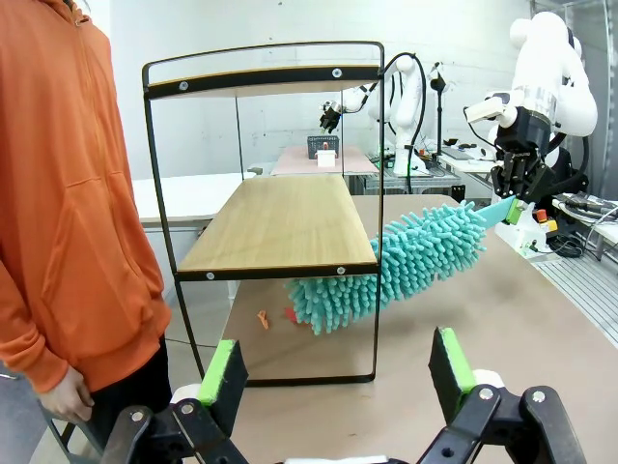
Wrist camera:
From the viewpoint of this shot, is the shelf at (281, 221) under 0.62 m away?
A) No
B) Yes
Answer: B) Yes
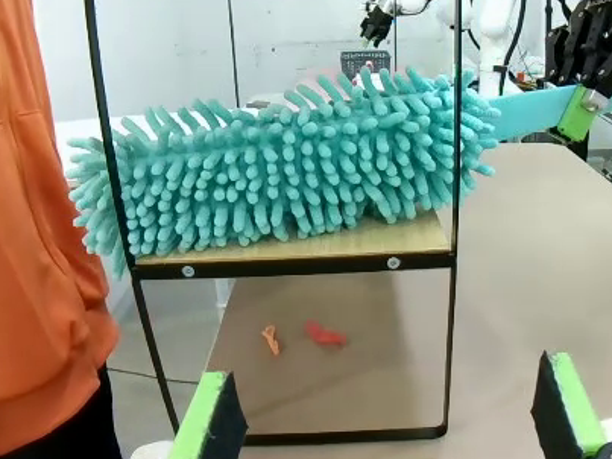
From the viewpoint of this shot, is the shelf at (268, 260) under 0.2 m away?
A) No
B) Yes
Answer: A) No
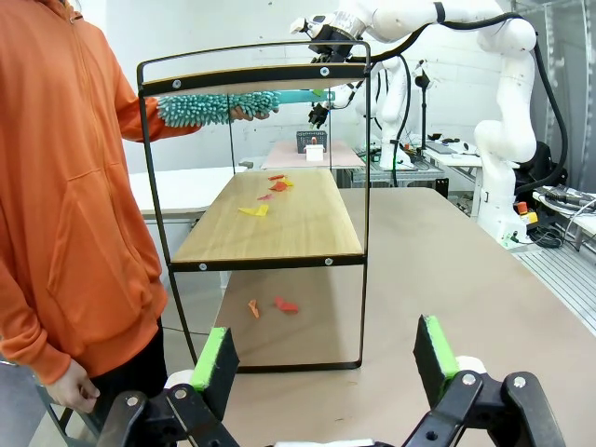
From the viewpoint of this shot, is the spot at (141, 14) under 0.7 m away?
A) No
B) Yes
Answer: A) No
